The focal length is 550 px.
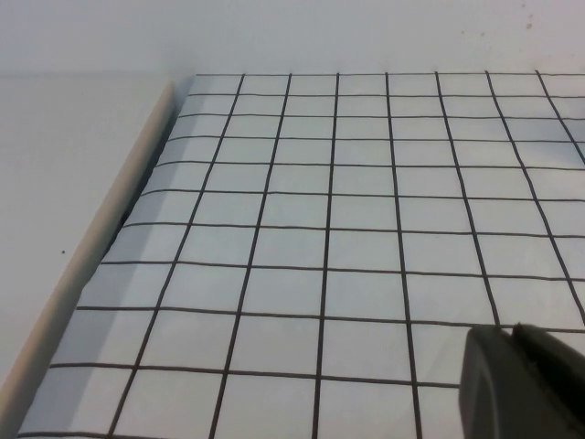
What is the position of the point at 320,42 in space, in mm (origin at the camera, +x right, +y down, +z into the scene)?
(26, -181, 554)

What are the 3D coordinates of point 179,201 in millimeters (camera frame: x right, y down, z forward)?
(-86, -17, 415)

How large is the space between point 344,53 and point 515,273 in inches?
12.05

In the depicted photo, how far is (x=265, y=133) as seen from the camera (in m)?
0.488

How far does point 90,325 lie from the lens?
0.326m

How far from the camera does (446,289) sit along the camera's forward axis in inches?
13.33

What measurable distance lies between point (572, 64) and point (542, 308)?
33.6 cm

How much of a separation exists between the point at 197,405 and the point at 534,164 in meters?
0.315

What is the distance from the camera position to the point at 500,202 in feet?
1.320

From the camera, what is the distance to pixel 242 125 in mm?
501

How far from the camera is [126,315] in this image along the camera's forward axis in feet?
1.083

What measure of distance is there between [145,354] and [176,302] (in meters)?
0.039

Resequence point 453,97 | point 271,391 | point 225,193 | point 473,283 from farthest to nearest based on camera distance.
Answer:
1. point 453,97
2. point 225,193
3. point 473,283
4. point 271,391

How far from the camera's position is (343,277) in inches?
13.73

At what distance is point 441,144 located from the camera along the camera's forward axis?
0.465 m

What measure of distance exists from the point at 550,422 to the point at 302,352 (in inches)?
9.17

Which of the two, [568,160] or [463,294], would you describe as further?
[568,160]

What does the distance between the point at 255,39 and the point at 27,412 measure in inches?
15.76

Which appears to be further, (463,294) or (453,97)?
(453,97)

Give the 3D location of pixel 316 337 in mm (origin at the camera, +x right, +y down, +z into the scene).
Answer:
(12, 64, 313)

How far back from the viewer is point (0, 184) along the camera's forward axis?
429mm

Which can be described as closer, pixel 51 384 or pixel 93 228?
pixel 51 384

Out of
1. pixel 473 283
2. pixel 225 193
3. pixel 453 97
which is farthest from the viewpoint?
pixel 453 97
